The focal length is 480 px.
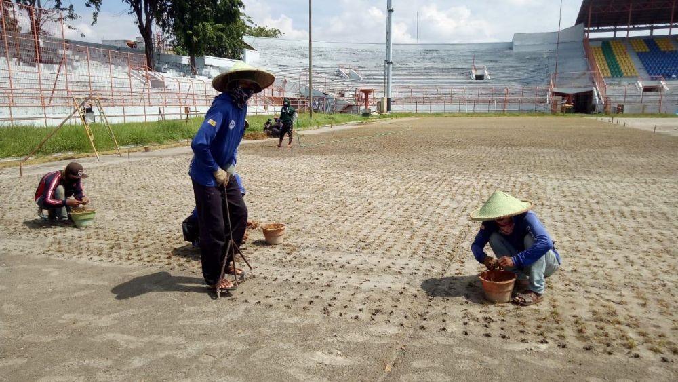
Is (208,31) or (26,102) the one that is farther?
(208,31)

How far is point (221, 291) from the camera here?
4215 mm

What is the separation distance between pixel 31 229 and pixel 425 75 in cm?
5552

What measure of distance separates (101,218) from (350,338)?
16.6 feet

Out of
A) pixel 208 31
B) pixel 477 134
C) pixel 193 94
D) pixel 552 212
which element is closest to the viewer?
pixel 552 212

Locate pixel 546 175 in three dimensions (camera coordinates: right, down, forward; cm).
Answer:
(446, -34, 1021)

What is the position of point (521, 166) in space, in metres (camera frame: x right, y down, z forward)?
(4.45, -0.59, 11.56)

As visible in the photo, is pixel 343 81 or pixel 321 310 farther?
pixel 343 81

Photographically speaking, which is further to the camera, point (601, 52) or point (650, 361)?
point (601, 52)

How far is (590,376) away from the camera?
289cm

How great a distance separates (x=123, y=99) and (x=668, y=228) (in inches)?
954

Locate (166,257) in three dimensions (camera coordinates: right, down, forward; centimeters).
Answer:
(-189, 73, 521)

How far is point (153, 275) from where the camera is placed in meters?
4.69

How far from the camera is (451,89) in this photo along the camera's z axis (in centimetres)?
5412

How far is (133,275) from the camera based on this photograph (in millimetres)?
4680

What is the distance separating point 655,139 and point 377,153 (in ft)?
38.8

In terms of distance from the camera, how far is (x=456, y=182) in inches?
372

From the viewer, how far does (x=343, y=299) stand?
4.06 meters

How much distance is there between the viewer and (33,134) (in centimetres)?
1465

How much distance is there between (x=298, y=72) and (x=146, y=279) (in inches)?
2189

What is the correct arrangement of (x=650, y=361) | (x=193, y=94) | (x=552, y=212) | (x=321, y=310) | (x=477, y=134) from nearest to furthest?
(x=650, y=361), (x=321, y=310), (x=552, y=212), (x=477, y=134), (x=193, y=94)

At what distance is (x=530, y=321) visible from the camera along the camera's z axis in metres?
3.60

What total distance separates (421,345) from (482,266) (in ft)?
5.93
